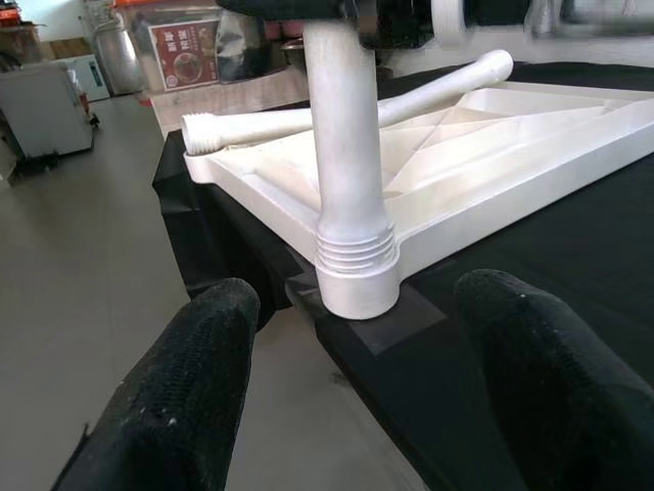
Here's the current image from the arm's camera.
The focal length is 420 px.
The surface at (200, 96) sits 123 centimetres from the camera.
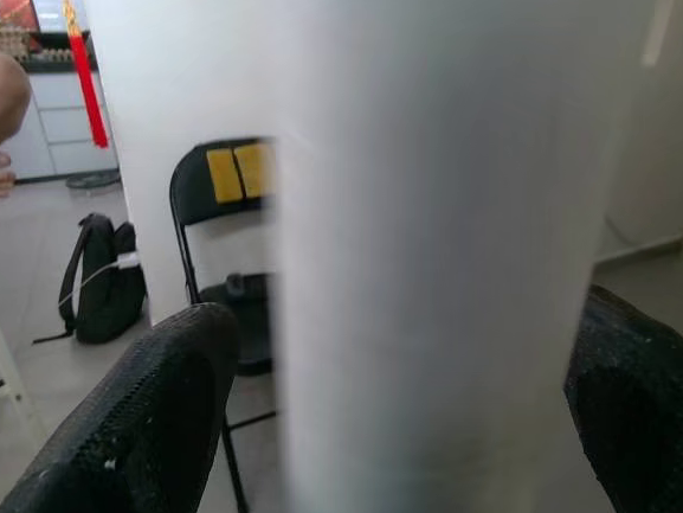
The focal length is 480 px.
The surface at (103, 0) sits 91 centimetres from the camera.
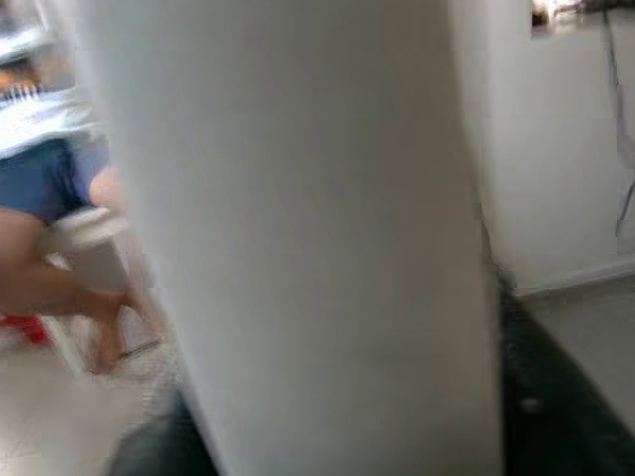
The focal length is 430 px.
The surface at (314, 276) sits 6 centimetres from the camera.
